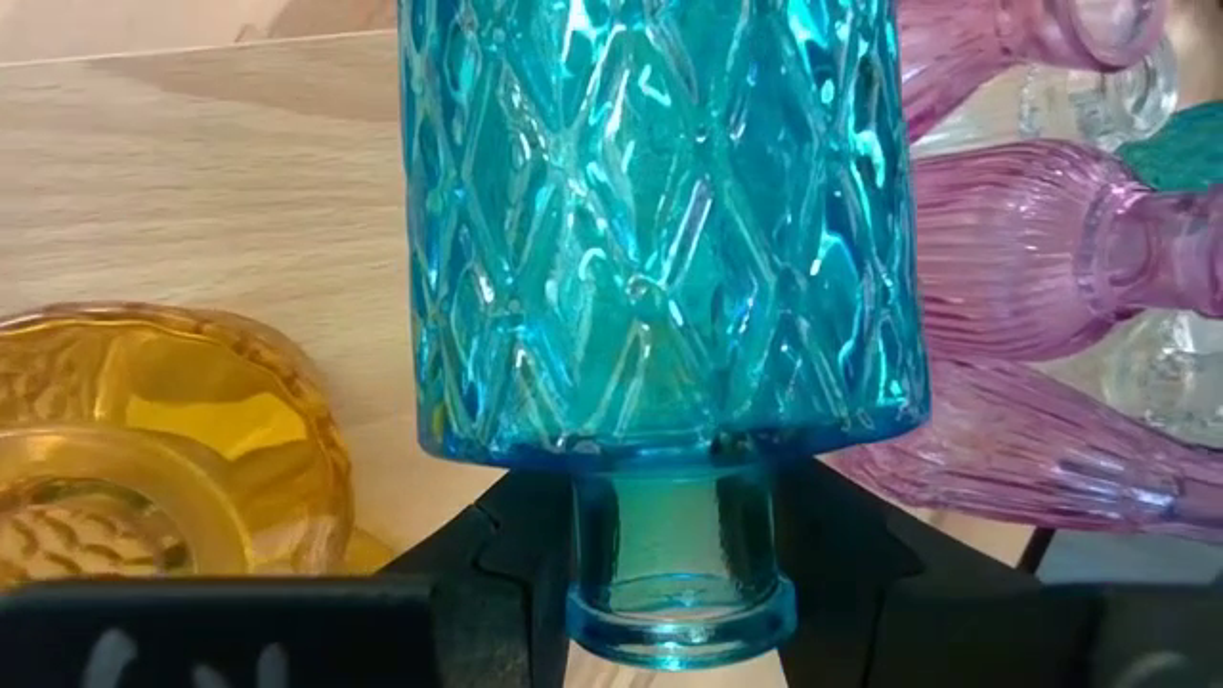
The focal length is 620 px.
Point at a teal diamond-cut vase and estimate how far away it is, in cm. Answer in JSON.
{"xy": [669, 327], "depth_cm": 6.9}
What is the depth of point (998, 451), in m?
0.203
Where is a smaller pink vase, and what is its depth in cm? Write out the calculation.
Position in the image: (1025, 455)
Endpoints: (1022, 520), (1045, 377)
Size in the image = √((1045 - 1022)² + (520 - 377)²) = 145 px
Physical size ≈ 4.7 cm
Depth = focal length · physical size / size in the image = 620 · 4.7 / 145 = 20.1 cm
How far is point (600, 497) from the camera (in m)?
0.077
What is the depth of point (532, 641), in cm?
6.3
